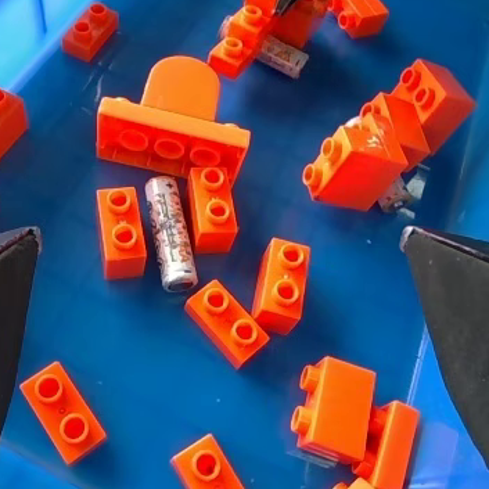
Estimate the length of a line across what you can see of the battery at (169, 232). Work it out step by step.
Physical size ≈ 4.5 cm
Edge pixels: (159, 176), (181, 290)
Apparent size = √((181 − 159)² + (290 − 176)²) = 116 px
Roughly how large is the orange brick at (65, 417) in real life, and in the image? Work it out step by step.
Physical size ≈ 2.8 cm
Edge pixels: (37, 374), (88, 451)
Apparent size = √((88 − 37)² + (451 − 374)²) = 92 px
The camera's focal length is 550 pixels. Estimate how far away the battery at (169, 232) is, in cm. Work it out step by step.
Depth = focal length × physical size ÷ apparent size = 550 × 4.5 ÷ 116 = 21.3 cm
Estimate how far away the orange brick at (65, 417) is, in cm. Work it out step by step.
Depth = focal length × physical size ÷ apparent size = 550 × 2.8 ÷ 92 = 16.7 cm
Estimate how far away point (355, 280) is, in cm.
21.7
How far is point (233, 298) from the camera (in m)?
0.195
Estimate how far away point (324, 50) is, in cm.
28.2
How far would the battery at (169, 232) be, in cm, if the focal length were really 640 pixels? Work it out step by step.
Depth = focal length × physical size ÷ apparent size = 640 × 4.5 ÷ 116 = 24.8 cm
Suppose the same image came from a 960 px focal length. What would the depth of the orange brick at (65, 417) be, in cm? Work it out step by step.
Depth = focal length × physical size ÷ apparent size = 960 × 2.8 ÷ 92 = 29.2 cm
